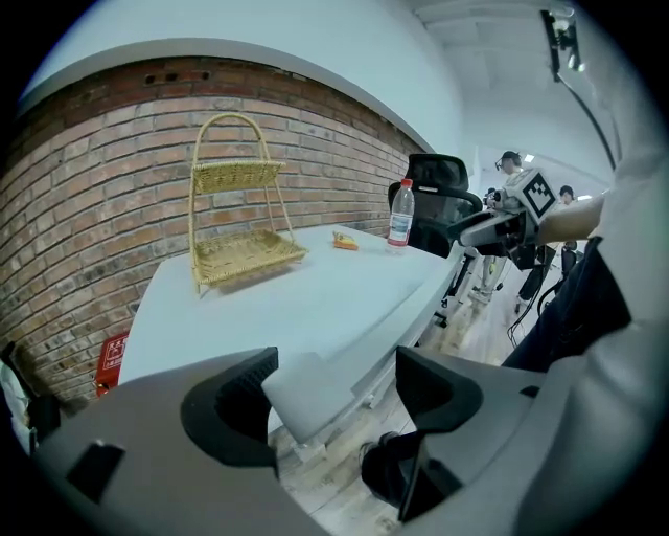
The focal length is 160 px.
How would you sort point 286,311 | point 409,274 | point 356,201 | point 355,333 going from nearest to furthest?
point 355,333 → point 286,311 → point 409,274 → point 356,201

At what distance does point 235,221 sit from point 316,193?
38.3 centimetres

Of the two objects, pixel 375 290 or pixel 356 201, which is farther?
pixel 356 201

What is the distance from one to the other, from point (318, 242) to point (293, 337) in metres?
0.40

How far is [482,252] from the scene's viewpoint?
247 millimetres

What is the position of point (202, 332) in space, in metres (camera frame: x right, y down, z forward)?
(-0.197, 0.091, 0.183)

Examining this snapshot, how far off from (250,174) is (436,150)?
66.69 inches

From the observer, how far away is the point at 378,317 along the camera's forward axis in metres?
0.24

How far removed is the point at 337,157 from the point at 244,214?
526mm

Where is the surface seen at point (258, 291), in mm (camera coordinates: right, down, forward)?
(-149, 41, 284)

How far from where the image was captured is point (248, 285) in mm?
297

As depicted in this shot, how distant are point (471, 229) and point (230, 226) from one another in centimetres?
69.4

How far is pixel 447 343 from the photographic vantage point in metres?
1.02

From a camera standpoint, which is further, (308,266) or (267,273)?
(308,266)

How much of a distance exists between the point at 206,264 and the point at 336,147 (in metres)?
0.76

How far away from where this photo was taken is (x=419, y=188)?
0.70 m

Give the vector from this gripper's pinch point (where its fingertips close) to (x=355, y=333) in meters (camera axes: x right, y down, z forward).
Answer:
(0.019, 0.036, 0.104)

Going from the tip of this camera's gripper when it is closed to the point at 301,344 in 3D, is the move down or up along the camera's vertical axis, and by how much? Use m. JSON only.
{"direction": "down", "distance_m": 0.043}

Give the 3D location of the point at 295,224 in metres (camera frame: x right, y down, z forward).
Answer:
(-0.189, -0.210, 0.700)

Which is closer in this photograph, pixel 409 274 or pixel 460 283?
pixel 409 274

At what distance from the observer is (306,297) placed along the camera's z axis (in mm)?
279

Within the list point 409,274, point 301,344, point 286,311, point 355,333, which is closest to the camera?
point 301,344

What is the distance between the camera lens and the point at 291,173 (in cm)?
59.1

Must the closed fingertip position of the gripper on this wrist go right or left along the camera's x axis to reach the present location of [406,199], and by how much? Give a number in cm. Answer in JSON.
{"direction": "right", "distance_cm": 18.7}

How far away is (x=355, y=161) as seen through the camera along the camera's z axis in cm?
78.1

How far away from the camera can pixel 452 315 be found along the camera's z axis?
1303 millimetres

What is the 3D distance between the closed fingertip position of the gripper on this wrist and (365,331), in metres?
0.12
